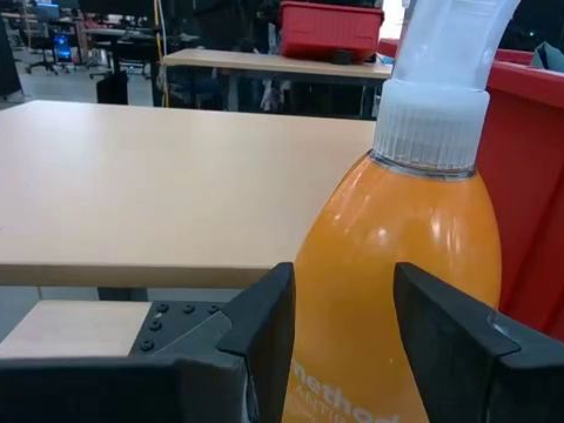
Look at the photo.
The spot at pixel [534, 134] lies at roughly 0.210m from the camera.
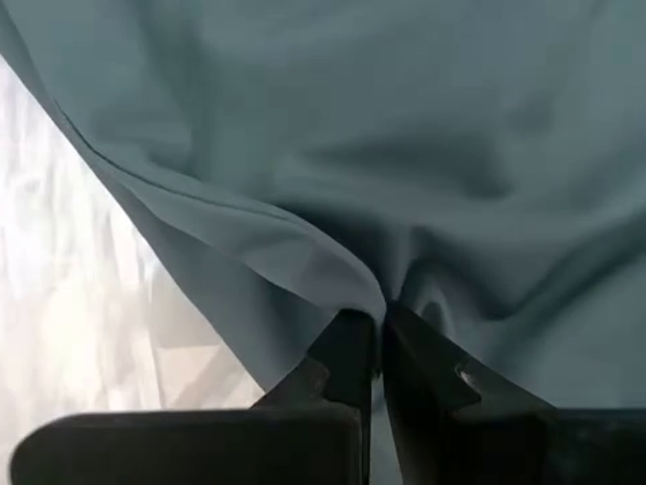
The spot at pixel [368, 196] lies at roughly 0.136m from the camera.
